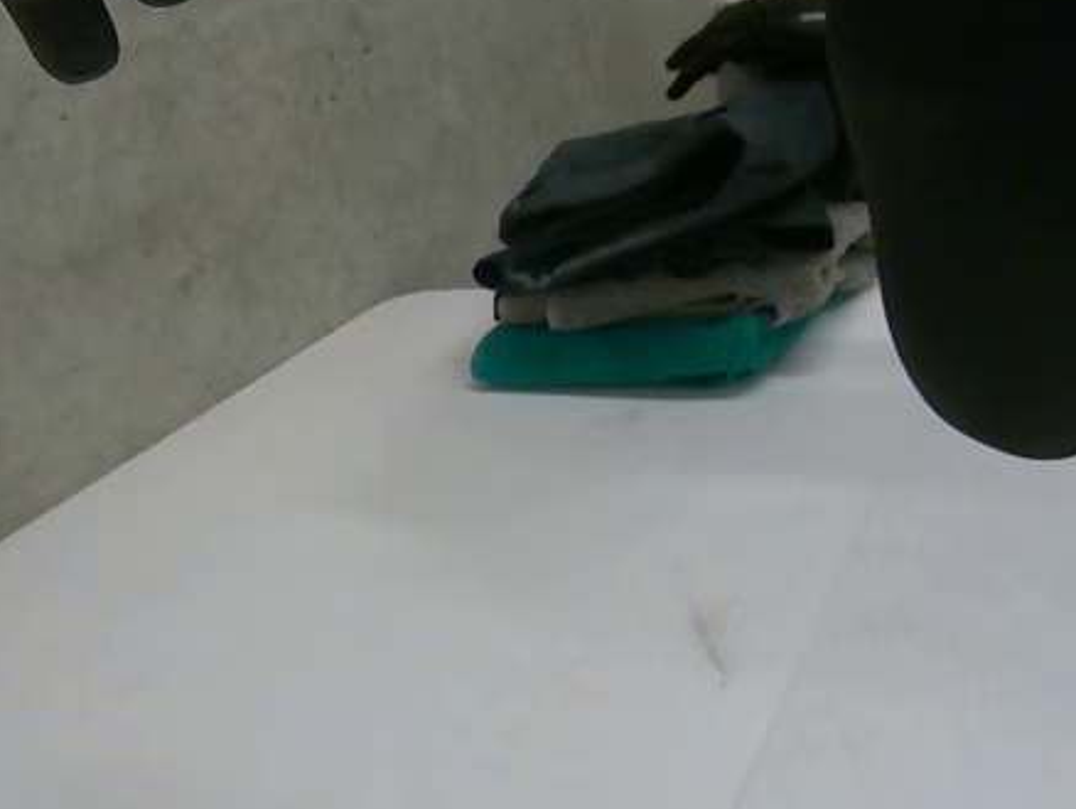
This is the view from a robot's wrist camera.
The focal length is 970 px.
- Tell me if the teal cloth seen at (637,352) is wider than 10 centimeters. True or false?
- False.
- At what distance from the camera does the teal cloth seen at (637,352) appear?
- I'd say 597 millimeters.
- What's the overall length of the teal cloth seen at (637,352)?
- Best guess, 210 millimeters.
